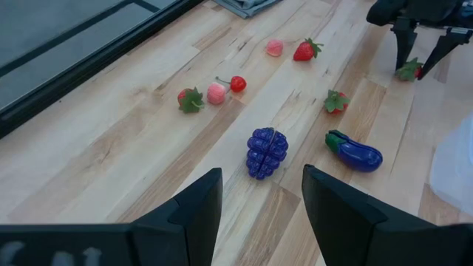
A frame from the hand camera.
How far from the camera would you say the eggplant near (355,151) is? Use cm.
30.4

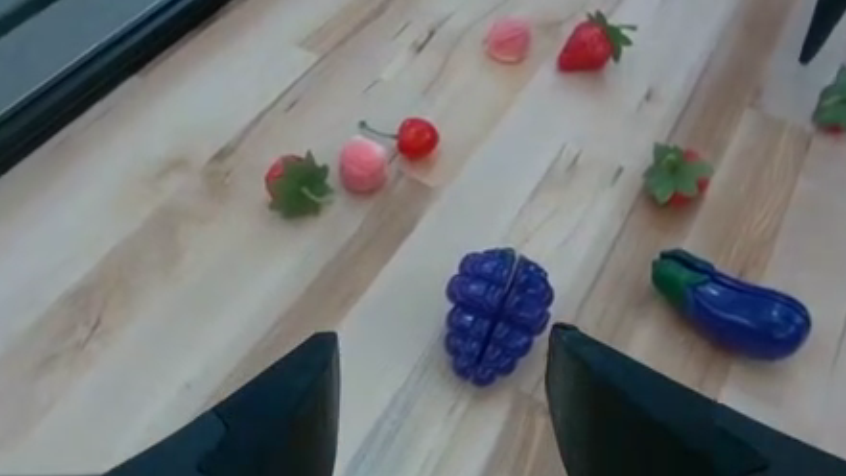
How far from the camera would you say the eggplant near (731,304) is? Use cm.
29.7

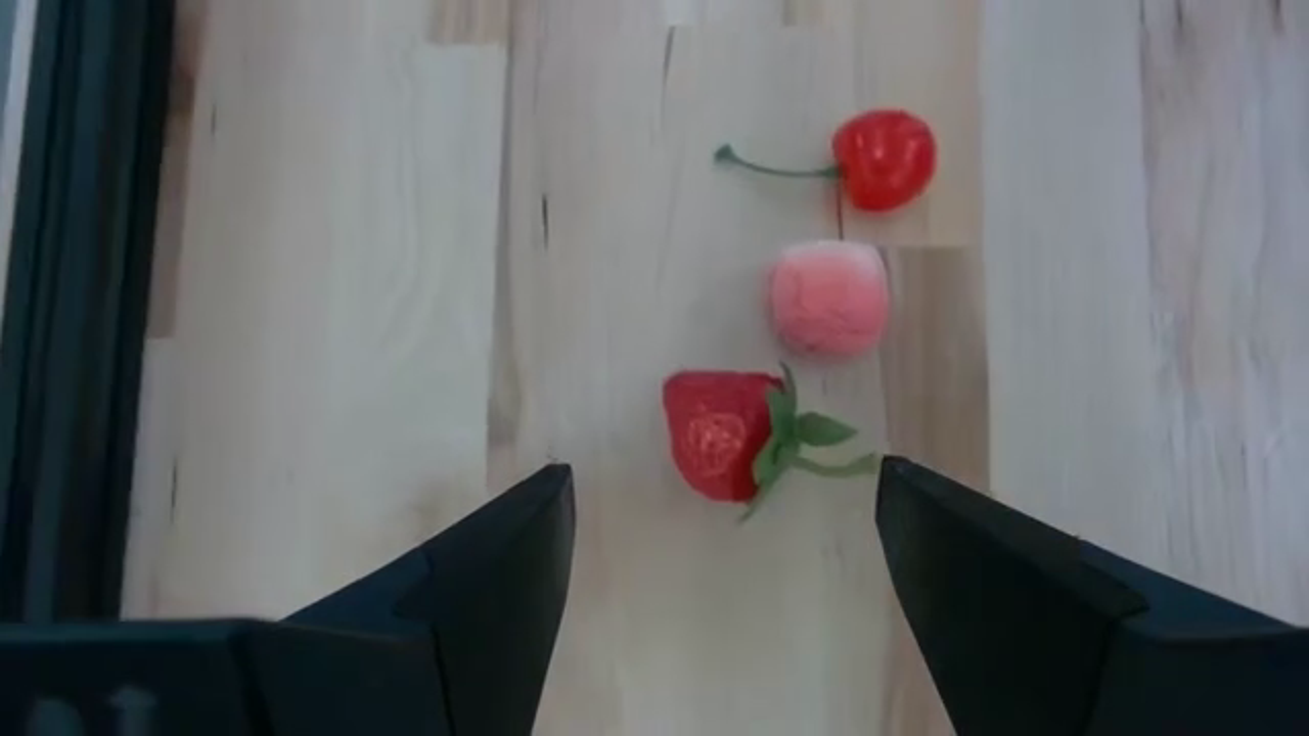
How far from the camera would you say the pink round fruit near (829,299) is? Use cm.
15.3

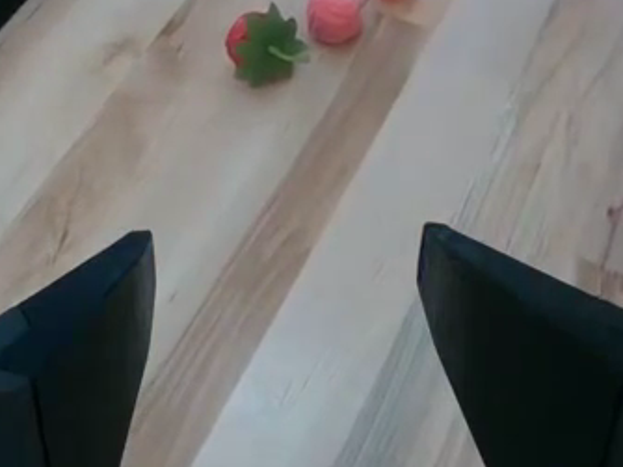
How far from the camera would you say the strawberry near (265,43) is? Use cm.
27.8

